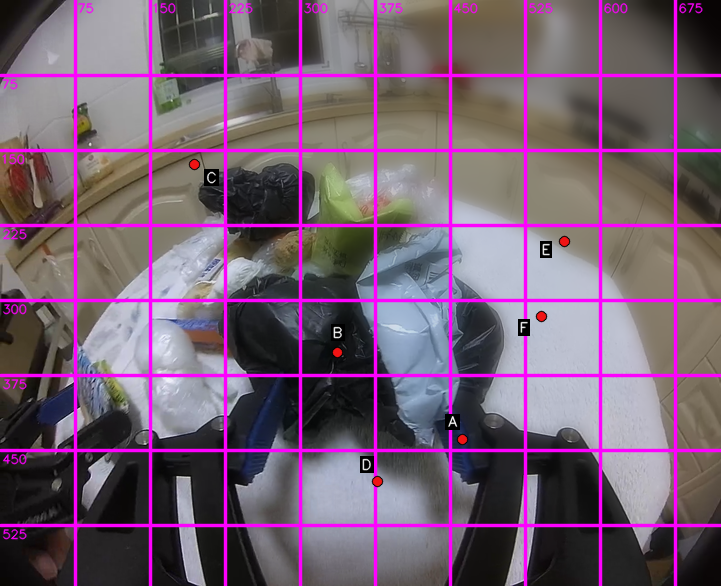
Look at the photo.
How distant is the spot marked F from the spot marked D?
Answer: About 170 mm, straight-line.
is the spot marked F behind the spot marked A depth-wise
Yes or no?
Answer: yes
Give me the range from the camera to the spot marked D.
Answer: Maybe 119 mm.
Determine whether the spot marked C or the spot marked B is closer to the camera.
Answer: The closer one is the spot marked B.
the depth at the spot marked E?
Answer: Approximately 635 mm.
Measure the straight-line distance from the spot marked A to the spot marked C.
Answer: ~861 mm
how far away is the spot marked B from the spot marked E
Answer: Roughly 838 mm in a straight line.
